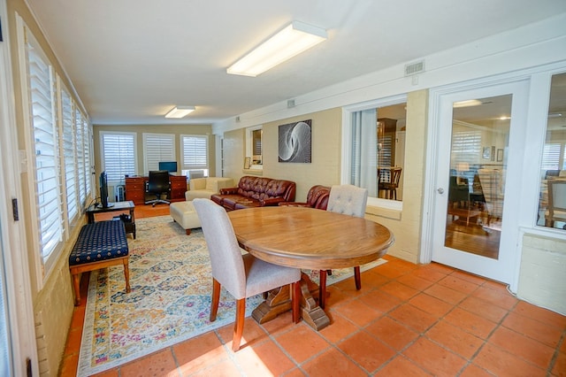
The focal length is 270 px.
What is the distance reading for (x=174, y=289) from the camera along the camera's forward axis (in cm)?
254

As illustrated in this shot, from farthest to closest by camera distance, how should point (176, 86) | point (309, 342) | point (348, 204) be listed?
point (176, 86) → point (348, 204) → point (309, 342)

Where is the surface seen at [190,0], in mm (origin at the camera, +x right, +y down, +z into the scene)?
(-627, -1274, 1840)

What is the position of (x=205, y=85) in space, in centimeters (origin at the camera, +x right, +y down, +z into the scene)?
(-112, -149, 394)

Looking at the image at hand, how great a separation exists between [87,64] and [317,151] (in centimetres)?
320

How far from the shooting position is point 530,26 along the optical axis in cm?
226

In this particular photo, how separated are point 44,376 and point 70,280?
961mm

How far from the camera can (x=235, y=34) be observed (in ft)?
7.75

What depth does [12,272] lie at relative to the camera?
1253mm

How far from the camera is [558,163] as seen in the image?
7.36 feet

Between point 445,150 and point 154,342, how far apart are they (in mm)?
3258

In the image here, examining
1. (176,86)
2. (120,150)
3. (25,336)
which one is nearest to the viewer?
(25,336)

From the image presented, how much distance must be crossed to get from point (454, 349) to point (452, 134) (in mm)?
2161

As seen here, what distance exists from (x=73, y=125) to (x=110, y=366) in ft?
9.33

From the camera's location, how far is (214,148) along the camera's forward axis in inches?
342

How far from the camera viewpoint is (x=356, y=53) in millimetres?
2812

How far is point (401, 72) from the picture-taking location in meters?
3.19

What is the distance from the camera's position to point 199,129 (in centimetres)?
842

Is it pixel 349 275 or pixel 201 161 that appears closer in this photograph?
pixel 349 275

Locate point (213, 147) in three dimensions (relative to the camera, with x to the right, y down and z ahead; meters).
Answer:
(-2.22, -1.31, 8.67)

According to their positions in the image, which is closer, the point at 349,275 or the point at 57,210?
the point at 57,210

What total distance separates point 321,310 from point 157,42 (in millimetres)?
2714

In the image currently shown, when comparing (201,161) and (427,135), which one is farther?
(201,161)
